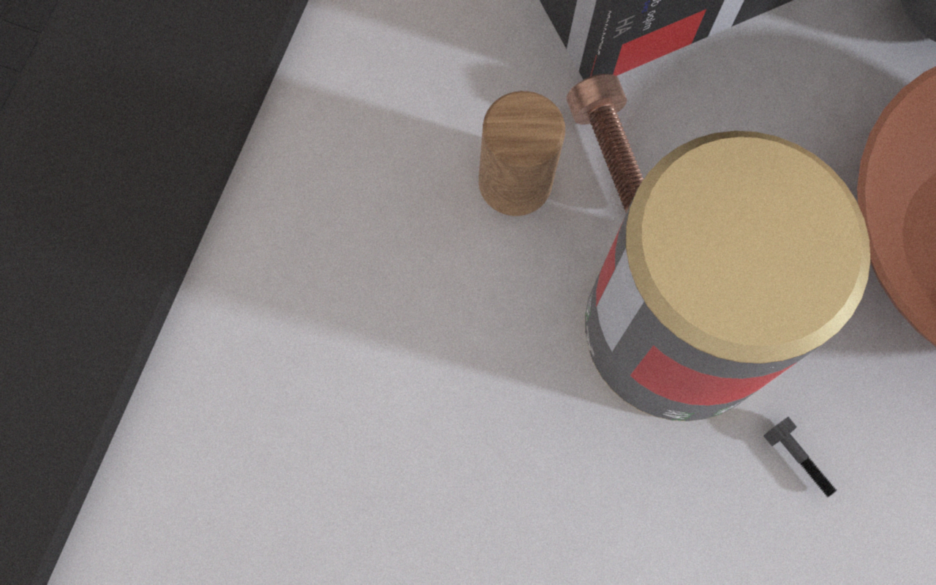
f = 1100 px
The depth of the bolt @ (798, 453) is 41.3 cm.
The depth of the can @ (725, 274) is 32.5 cm.
The depth of the cylinder @ (520, 152) is 39.6 cm.
The depth of the spot at pixel (21, 127) is 43.9 cm.
The depth of the spot at pixel (527, 203) is 43.2 cm.
The depth of the spot at pixel (139, 32) is 45.2 cm.
From the lens, the spot at pixel (602, 375) is about 42.1 cm away.
